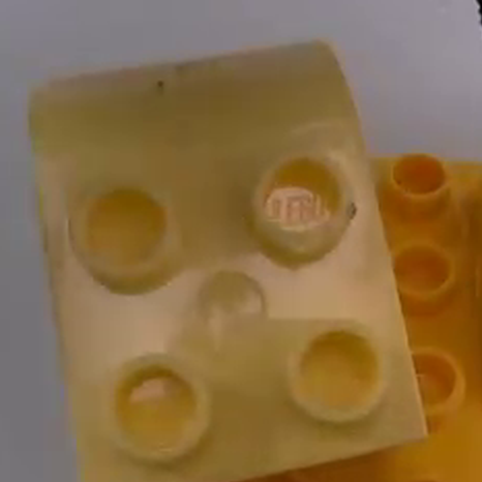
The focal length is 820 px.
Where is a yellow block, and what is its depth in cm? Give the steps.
Location: (228, 315)
Edges: (176, 66), (257, 474)
Apparent span = √((257 − 176)² + (474 − 66)²) = 416 px
True span ≈ 4.1 cm
Depth = focal length × true span ÷ apparent span = 820 × 4.1 ÷ 416 = 8.1 cm
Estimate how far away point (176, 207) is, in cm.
7.7
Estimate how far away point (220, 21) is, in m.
0.163
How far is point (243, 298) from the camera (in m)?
0.076
